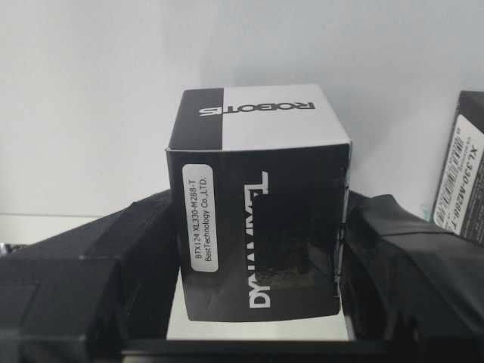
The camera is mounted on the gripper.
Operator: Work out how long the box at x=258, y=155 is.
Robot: 7.5 centimetres.
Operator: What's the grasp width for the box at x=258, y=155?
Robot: 4.6 centimetres.
